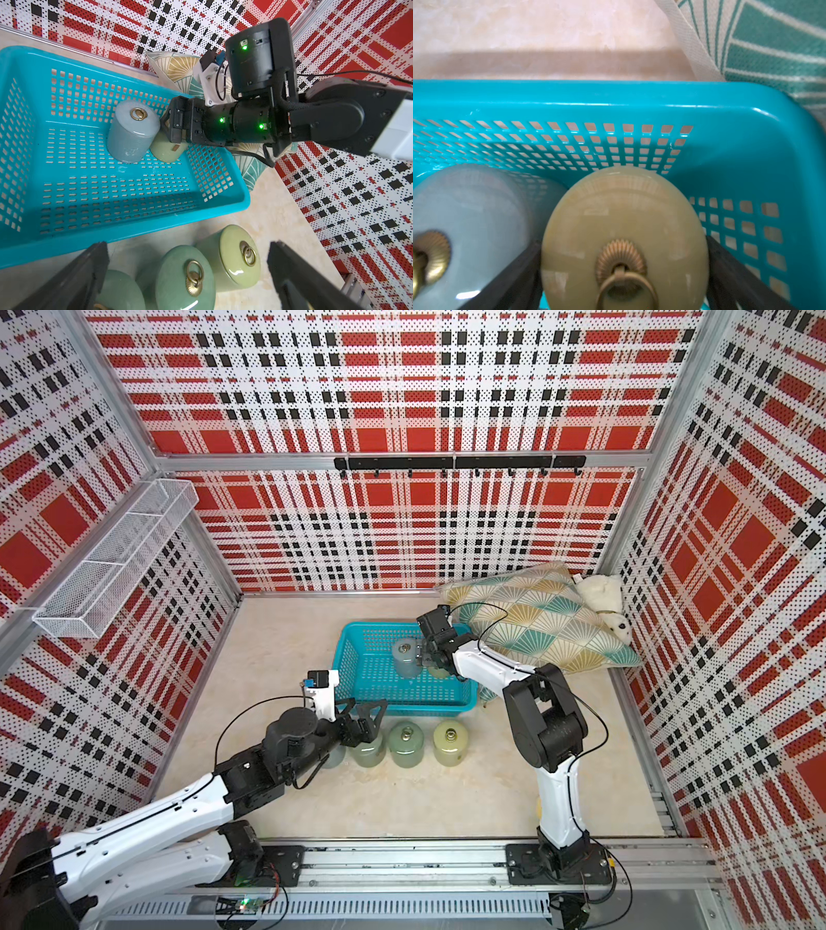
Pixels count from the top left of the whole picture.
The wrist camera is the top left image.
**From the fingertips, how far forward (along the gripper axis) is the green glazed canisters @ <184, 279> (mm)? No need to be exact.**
52 mm

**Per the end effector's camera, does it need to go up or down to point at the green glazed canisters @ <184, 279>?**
down

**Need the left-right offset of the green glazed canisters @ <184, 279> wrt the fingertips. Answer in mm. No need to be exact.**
3 mm to the left

